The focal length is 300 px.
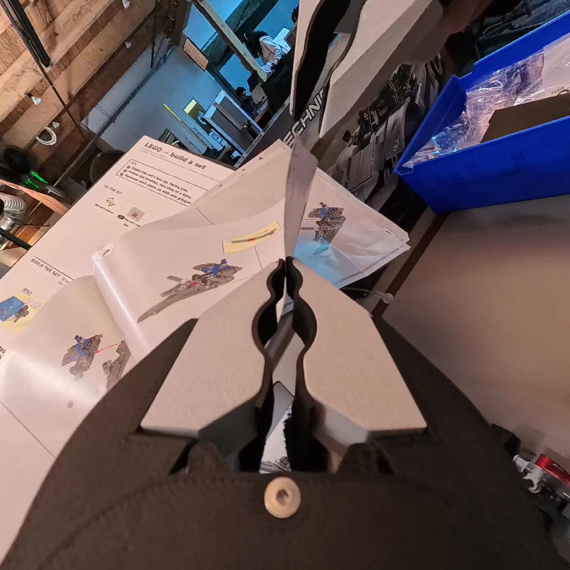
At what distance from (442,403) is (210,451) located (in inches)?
2.06

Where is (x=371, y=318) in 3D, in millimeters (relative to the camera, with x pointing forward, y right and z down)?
(95, 28, 11)

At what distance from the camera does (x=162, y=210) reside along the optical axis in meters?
0.341

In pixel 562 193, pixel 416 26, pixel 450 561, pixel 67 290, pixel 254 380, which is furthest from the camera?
pixel 562 193

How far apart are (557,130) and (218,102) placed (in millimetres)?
1254

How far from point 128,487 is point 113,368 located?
0.207 metres

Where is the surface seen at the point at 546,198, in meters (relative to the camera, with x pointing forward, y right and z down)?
(0.348, 0.304, -0.100)

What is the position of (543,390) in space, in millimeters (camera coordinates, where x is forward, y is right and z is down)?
(243, 213, 88)

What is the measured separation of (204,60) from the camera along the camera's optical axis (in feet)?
12.527

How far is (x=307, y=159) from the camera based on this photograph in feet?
0.465

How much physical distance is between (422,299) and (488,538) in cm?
37.4

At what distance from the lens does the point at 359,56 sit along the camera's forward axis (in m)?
0.124

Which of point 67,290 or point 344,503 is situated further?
point 67,290

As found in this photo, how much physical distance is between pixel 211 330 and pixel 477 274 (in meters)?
0.362

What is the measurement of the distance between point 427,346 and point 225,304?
30.9cm

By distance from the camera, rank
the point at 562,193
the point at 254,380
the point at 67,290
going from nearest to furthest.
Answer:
the point at 254,380, the point at 67,290, the point at 562,193

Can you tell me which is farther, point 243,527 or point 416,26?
point 416,26

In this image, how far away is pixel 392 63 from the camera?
12.5cm

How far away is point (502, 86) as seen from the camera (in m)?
0.425

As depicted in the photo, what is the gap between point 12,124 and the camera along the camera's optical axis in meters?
4.830

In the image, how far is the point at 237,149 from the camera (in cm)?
123.1

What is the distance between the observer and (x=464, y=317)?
1.085ft

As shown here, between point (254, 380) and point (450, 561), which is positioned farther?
point (254, 380)
